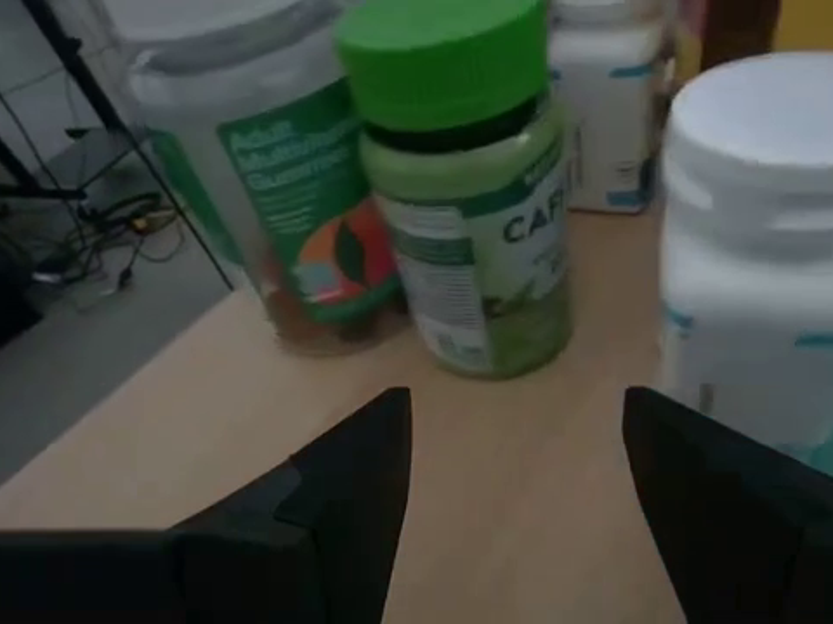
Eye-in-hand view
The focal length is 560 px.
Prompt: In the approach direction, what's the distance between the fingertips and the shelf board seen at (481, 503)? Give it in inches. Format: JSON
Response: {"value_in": 0.8}

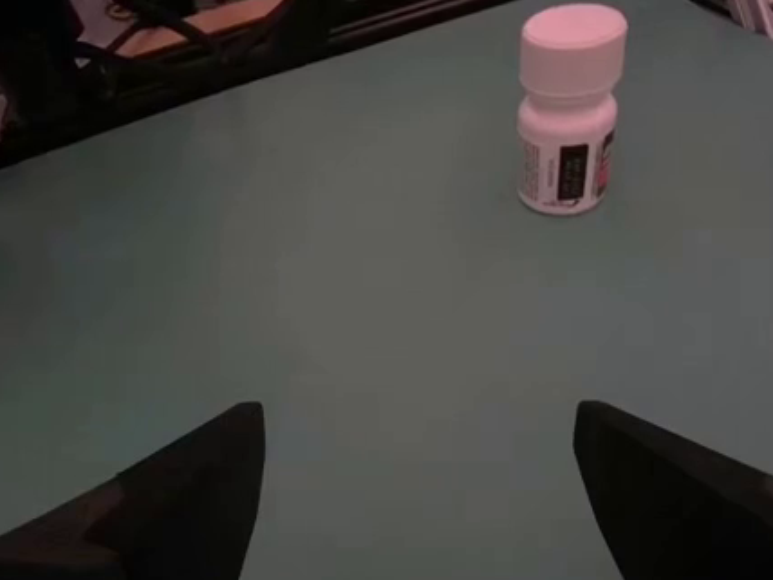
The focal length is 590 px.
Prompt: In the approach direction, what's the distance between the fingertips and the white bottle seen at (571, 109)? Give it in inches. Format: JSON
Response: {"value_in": 4.5}

